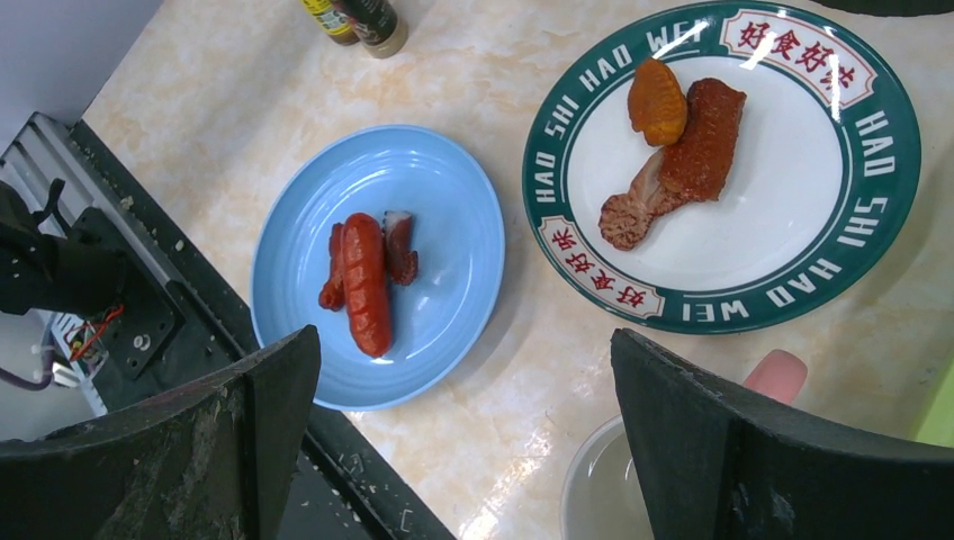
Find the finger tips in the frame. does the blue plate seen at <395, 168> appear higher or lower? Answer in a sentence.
The blue plate seen at <395, 168> is higher in the frame.

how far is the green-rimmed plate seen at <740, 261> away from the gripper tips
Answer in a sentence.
The green-rimmed plate seen at <740, 261> sits 0.189 meters from the gripper's fingertips.

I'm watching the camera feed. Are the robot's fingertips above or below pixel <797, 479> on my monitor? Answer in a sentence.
In the picture, the robot's fingertips are above pixel <797, 479>.

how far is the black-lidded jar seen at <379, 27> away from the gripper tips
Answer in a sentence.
The black-lidded jar seen at <379, 27> sits 0.318 meters from the gripper's fingertips.

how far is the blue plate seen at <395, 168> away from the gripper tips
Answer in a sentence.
The blue plate seen at <395, 168> sits 0.239 meters from the gripper's fingertips.

